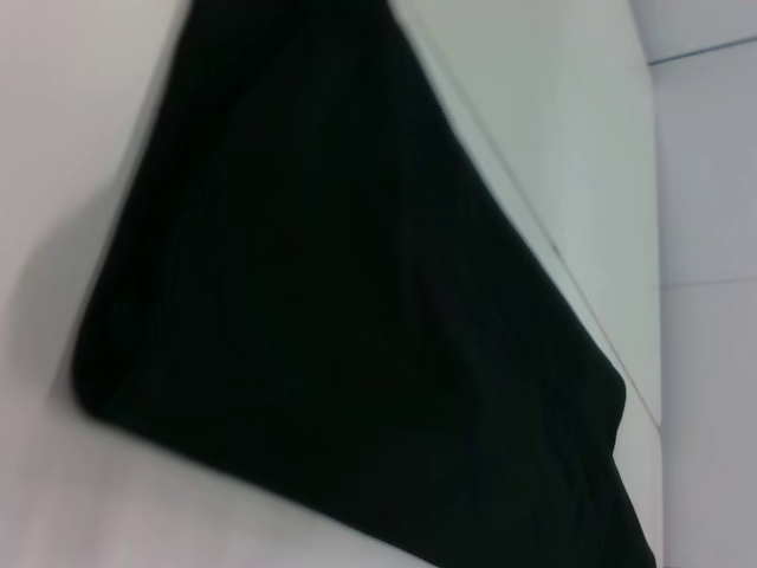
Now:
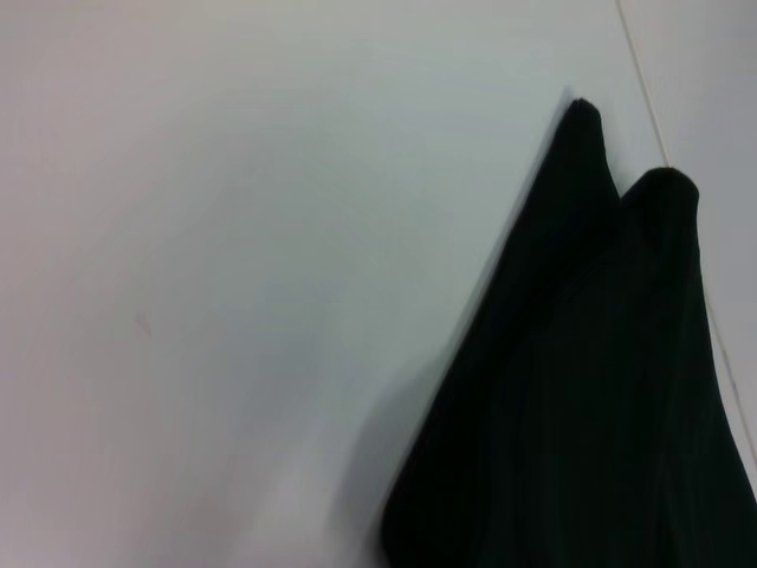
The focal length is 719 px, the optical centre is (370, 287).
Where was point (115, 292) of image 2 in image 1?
out of view
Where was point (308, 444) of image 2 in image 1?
out of view
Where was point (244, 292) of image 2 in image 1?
out of view
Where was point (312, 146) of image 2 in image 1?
out of view
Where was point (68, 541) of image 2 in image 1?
out of view
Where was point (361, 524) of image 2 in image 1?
[48, 373]
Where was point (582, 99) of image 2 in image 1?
out of view
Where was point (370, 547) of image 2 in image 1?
[69, 392]
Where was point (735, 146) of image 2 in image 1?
out of view
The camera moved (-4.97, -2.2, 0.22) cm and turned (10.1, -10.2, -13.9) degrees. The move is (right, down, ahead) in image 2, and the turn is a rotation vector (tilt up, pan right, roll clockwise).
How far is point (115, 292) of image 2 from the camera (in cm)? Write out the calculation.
In image 1: out of view, so can't triangulate
Estimated depth ~ 12.6 cm
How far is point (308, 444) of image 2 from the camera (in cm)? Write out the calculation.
In image 1: out of view, so can't triangulate
Estimated depth ~ 16.3 cm
